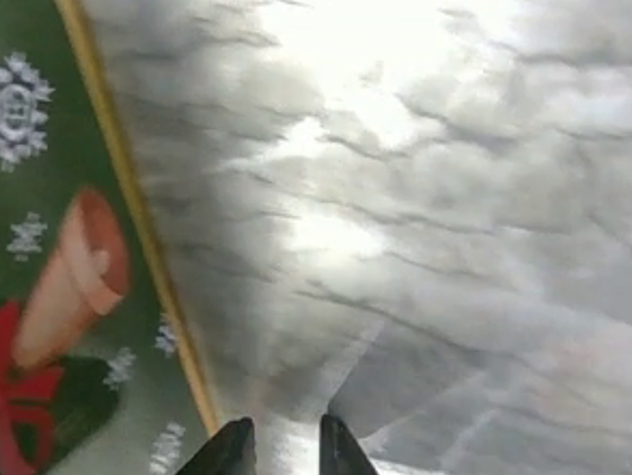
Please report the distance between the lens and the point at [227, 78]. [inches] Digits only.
3.6
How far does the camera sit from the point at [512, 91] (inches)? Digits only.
2.9
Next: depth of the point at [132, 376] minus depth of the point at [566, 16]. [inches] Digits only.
2.2
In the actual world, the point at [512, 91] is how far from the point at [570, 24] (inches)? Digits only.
0.3
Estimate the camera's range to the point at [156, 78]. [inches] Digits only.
3.8
